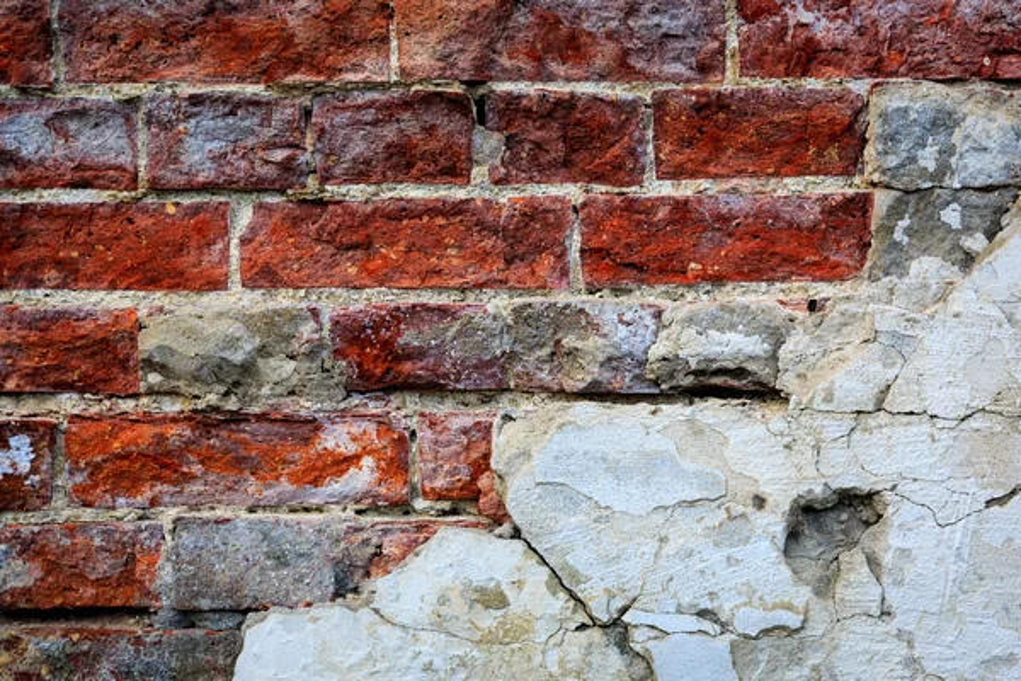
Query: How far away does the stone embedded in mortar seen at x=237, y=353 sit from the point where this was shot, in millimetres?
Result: I'd say 1061 mm.
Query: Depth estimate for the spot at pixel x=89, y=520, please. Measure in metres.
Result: It's about 1.07 m away.
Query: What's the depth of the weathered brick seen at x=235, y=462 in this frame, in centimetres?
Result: Its depth is about 107 cm.
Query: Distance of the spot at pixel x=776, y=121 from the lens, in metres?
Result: About 1.05 m.
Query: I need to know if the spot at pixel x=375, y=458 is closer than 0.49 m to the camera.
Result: No.
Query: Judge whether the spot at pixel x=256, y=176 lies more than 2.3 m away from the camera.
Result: No.
